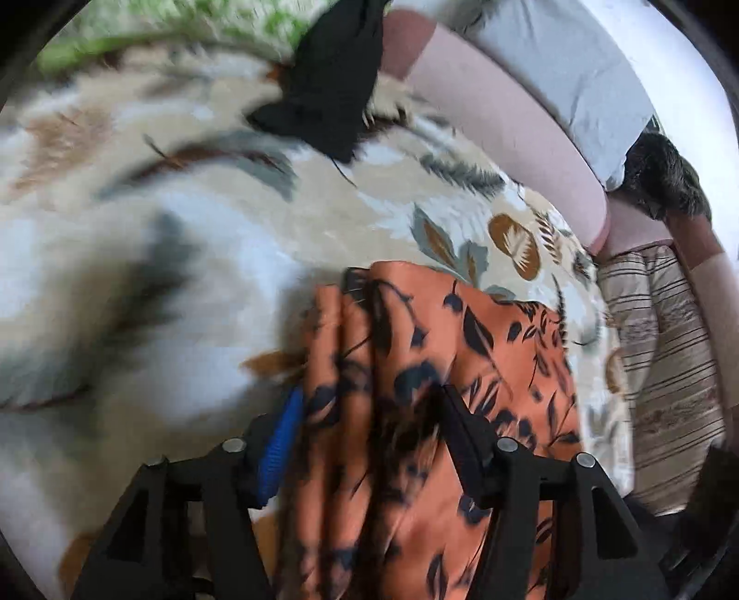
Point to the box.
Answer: Not visible.
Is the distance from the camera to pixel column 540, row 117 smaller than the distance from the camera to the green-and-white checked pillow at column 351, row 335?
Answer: Green-and-white checked pillow not found.
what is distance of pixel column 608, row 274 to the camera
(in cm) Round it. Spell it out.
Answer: Fifty-nine centimetres.
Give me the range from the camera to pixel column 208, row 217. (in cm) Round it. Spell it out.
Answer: Eleven centimetres.
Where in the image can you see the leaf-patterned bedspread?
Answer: column 324, row 222
